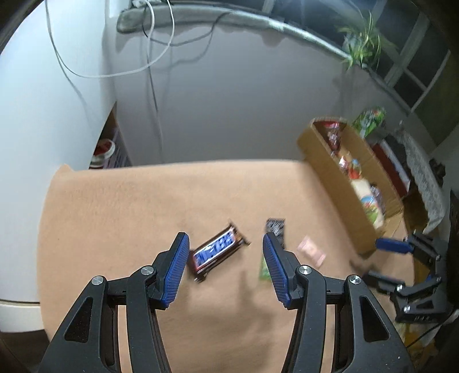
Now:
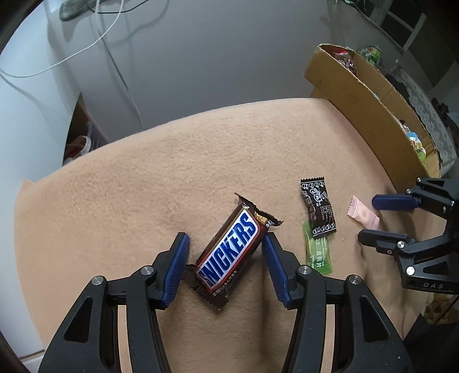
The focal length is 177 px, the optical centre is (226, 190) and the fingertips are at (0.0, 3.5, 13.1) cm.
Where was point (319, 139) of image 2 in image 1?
[291, 194]
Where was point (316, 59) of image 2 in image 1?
[305, 133]
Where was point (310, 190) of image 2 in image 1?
[272, 226]
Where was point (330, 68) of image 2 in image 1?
[313, 142]
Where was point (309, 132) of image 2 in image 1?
[284, 188]
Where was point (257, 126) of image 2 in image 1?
[248, 178]
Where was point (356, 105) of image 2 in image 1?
[327, 173]
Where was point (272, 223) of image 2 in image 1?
[243, 242]
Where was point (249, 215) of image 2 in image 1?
[232, 233]
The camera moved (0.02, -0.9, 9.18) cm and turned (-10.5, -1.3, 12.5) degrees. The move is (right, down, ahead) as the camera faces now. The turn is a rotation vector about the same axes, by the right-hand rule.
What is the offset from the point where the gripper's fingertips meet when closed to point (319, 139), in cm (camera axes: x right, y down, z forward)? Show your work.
Same point in image 1: (291, 194)
Lens distortion: too large to triangulate
Depth ≈ 16.6 cm
Right of the camera ≈ 10.1 cm
Down from the camera ≈ -5.6 cm
From the fingertips = (right, down, depth) − fingertips = (10.1, -5.6, 16.6) − (0.0, 3.5, 13.1) = (10.1, -9.1, 3.5) cm
If I closed now, would that point be between the fingertips? no
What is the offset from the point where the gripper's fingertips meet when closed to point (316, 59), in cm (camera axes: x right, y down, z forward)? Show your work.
Same point in image 1: (305, 133)
Lens distortion: too large to triangulate
Depth ≈ 16.2 cm
Right of the camera ≈ 11.9 cm
Down from the camera ≈ -17.3 cm
From the fingertips = (right, down, depth) − fingertips = (11.9, -17.3, 16.2) − (0.0, 3.5, 13.1) = (11.9, -20.8, 3.1) cm
If I closed now, would that point be between the fingertips? no
